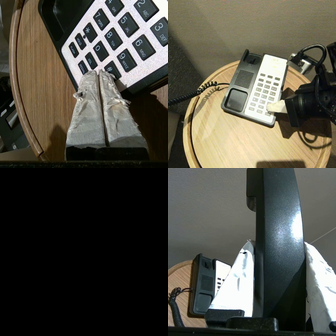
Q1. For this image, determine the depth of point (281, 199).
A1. I'd estimate 117 millimetres.

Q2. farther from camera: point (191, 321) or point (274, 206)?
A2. I think point (191, 321).

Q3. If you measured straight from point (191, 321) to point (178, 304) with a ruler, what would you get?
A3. 61 millimetres or so.

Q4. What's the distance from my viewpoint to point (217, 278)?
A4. About 570 millimetres from the camera.

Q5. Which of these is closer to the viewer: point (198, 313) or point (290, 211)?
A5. It looks like point (290, 211) is nearer.

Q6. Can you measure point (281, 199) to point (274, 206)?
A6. It comes to 9 millimetres.

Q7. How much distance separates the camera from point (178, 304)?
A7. Maybe 457 millimetres.

